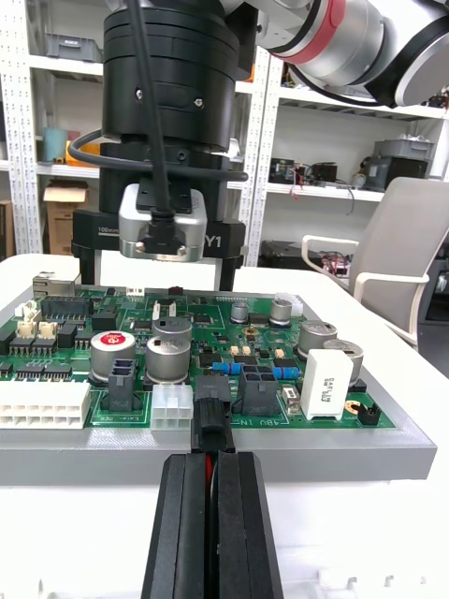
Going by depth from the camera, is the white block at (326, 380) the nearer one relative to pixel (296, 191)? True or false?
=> true
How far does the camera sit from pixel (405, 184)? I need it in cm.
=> About 125.3cm.
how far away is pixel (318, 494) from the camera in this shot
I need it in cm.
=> Roughly 14.7cm from the viewpoint.
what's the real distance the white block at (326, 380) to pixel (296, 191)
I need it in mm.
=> Looks like 2313mm.
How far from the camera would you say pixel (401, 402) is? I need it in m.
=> 0.412m from the camera.
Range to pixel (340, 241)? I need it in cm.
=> Pixel (340, 241) sits about 157.6cm away.
